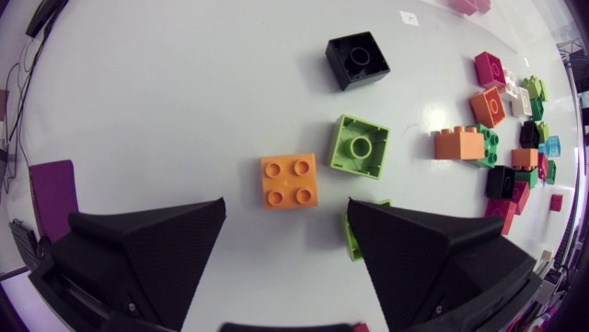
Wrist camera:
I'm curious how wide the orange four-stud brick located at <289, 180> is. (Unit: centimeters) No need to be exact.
approximately 3cm
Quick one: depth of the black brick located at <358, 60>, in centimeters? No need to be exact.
approximately 12cm
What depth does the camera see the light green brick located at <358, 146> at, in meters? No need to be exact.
approximately 0.12m
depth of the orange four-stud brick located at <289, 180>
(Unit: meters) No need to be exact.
approximately 0.12m
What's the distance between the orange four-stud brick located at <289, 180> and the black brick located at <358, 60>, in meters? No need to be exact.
approximately 0.09m
